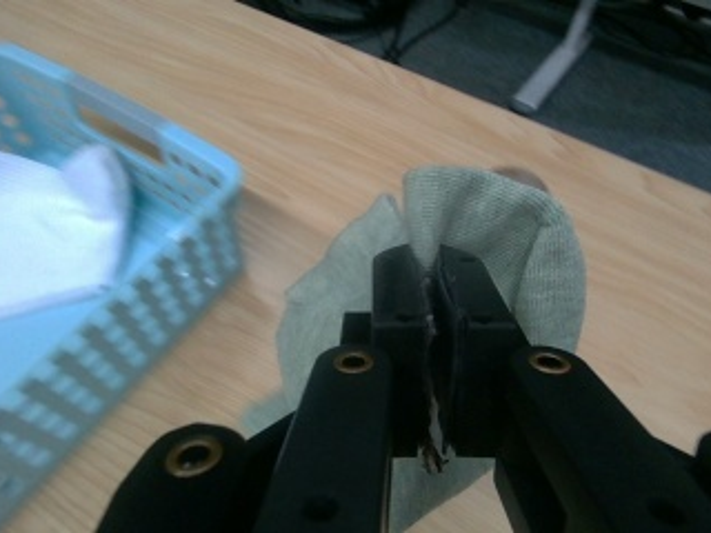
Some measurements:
What's the camera depth reading for the point at (25, 267)? Tell me briefly.
=> Somewhere near 298 millimeters.
Tell me how far into the scene the point at (196, 416) sits, measured from the camera. Tell me briefly.
=> 268 millimeters from the camera.
Estimate how far from the lens the point at (245, 303) is. Tell me briefly.
=> 308 millimeters from the camera.
depth from camera for the point at (696, 214)
Tell me briefly.
=> Maybe 360 millimeters.
Tell me if the point at (87, 189) is farther away than the point at (552, 132). Yes or no?
=> no
Estimate the camera's range to the point at (143, 449). Tell me briefly.
=> About 257 millimeters.
What's the length of the vector from the point at (143, 449) to the point at (25, 267)? Answer in a sentence.
=> I get 136 millimeters.
